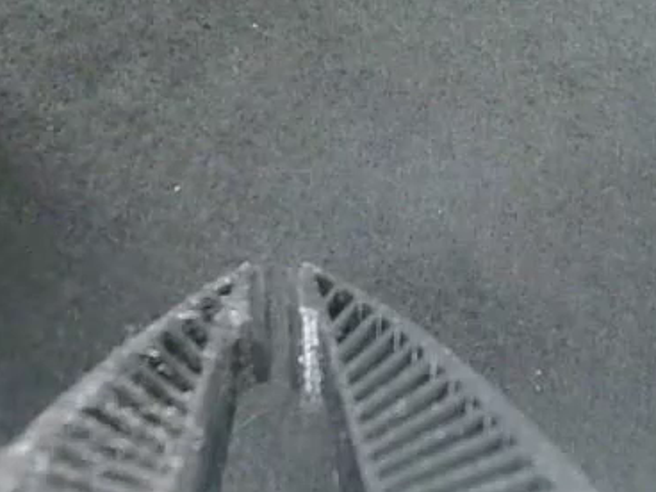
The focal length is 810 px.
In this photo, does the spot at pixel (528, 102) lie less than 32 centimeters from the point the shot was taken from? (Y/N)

Y.

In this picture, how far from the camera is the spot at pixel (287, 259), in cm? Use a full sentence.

The z-distance from the camera to the spot at pixel (287, 259) is 17.4 centimeters.

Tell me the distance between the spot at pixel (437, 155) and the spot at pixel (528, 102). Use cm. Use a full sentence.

The real-world distance between the spot at pixel (437, 155) and the spot at pixel (528, 102) is approximately 2.9 centimeters.

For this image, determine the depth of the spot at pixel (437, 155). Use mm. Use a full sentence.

The spot at pixel (437, 155) appears at a camera distance of 188 millimeters.

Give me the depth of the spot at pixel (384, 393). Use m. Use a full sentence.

The spot at pixel (384, 393) lies at roughly 0.105 meters from the camera.

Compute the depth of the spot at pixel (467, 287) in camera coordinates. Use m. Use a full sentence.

The distance from the camera to the spot at pixel (467, 287) is 0.182 meters.

